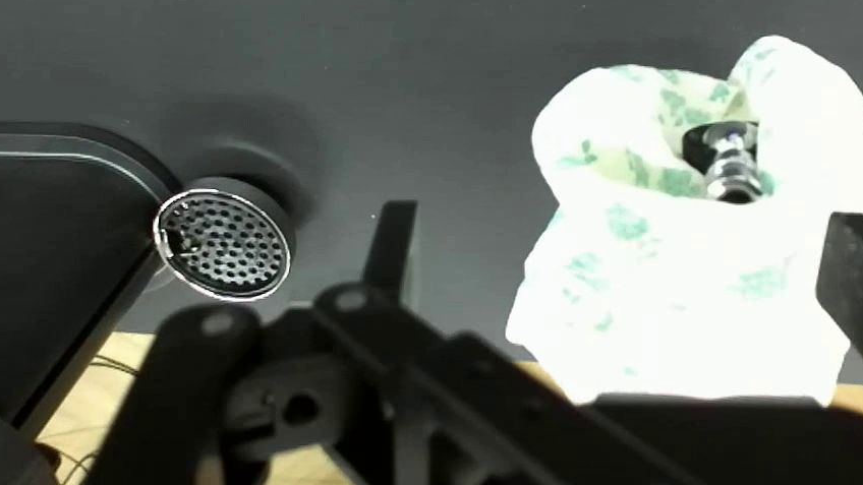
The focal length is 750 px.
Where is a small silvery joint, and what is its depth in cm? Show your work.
Pixel: (732, 168)
Edge pixels: (690, 165), (757, 160)
Span in the image = √((757 − 690)² + (165 − 160)²) = 67 px
Physical span ≈ 2.1 cm
Distance from the camera = focal length × physical span / span in the image = 750 × 2.1 / 67 = 23.5 cm
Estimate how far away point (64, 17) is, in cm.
45.2
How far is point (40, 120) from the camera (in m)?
0.494
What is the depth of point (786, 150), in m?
0.217
